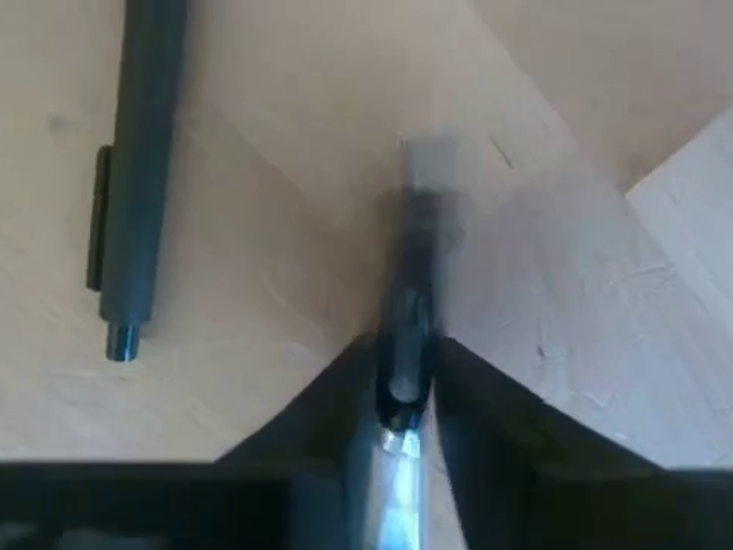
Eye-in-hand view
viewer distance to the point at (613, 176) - 98 mm
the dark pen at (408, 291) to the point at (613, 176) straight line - 46 mm
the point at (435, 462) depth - 111 mm
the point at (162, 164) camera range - 91 mm
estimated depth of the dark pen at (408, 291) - 102 mm
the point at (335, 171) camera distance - 96 mm
